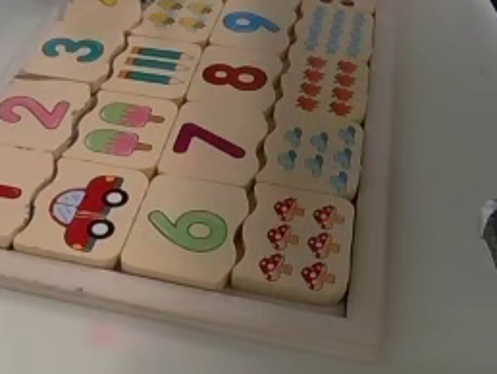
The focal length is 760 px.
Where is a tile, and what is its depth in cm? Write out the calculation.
Position in the image: (183, 238)
Opposite edges: (136, 220), (234, 240)
Size in pixels = sqrt((234 - 136)**2 + (240 - 220)**2) = 100 px
Real size ~ 2.7 cm
Depth = focal length * real size / size in pixels = 760 * 2.7 / 100 = 20.5 cm
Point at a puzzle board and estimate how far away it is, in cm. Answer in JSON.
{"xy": [180, 162], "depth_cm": 22.2}
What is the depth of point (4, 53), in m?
0.278
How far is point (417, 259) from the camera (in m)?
0.199
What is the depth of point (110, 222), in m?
0.204
